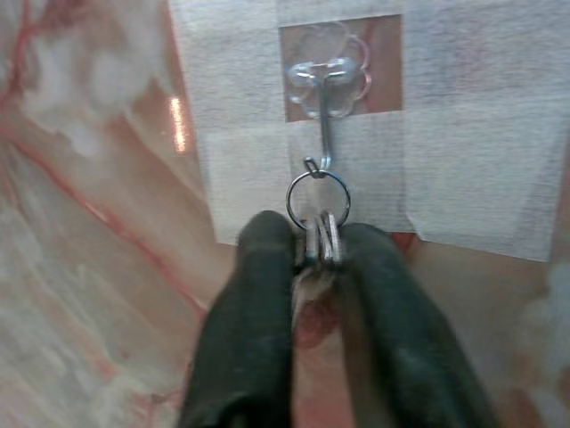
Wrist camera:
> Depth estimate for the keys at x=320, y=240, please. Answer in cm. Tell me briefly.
It's roughly 10.2 centimetres from the lens.
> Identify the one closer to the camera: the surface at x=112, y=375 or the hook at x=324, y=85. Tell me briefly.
The hook at x=324, y=85 sits closer.
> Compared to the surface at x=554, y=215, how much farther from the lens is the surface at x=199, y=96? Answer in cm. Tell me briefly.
Around 2.5 centimetres deeper.
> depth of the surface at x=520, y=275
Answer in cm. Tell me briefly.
Estimated at 9.5 centimetres.
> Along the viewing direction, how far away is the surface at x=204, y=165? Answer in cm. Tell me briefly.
The depth is 12.1 centimetres.
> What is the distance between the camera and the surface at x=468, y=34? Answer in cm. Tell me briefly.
Its depth is about 7.8 centimetres.
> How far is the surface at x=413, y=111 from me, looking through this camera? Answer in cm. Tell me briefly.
Around 8.8 centimetres.
